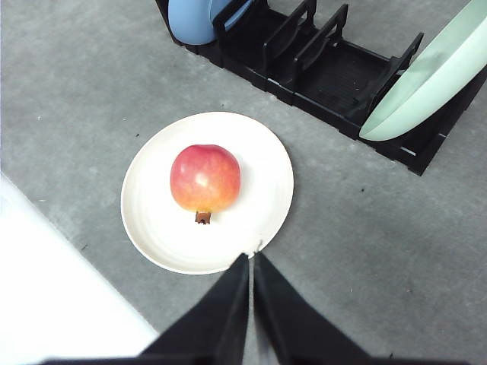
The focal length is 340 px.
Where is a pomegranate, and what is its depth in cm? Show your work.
Position in the image: (204, 179)
Edges: (205, 144), (205, 216)
Size in pixels = 216 - 144 = 72 px
Physical size ~ 8.0 cm
Depth = focal length * physical size / size in pixels = 340 * 8.0 / 72 = 37.8 cm
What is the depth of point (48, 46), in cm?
58.1
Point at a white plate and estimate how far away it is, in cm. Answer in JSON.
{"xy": [153, 229], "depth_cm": 39.9}
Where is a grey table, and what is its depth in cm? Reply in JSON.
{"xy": [365, 229], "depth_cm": 37.2}
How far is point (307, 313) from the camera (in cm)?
8.2
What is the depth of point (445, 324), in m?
0.32
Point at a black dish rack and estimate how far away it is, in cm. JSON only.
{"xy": [327, 76], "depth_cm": 45.7}
